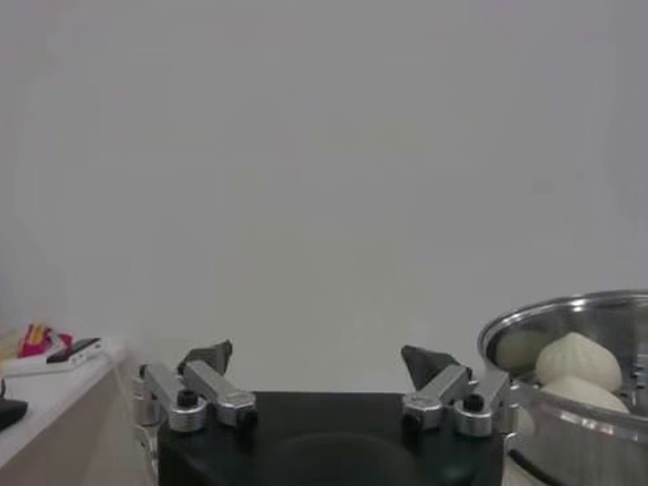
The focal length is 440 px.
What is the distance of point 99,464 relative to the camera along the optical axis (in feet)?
2.32

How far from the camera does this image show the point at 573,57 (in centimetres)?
63.0

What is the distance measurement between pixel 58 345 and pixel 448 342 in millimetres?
594

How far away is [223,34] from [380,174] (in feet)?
1.02

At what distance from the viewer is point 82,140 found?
2.138 ft

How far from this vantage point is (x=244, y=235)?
66.8 centimetres

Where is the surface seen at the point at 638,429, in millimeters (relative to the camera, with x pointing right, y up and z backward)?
(187, -111, -267)

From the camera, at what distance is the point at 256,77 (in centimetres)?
63.9

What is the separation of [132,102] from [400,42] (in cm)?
40.8

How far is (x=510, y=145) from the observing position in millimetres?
648

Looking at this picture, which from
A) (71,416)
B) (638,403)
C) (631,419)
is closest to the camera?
(631,419)

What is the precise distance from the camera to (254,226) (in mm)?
666

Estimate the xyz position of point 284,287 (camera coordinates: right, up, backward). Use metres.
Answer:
(-0.063, -0.069, -0.677)

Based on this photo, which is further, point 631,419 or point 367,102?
point 367,102

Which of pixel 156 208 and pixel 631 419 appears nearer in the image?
pixel 631 419

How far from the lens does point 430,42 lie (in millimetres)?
630

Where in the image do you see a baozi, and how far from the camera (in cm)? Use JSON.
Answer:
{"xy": [578, 358], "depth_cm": 44.0}

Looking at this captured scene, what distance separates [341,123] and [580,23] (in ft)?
1.18
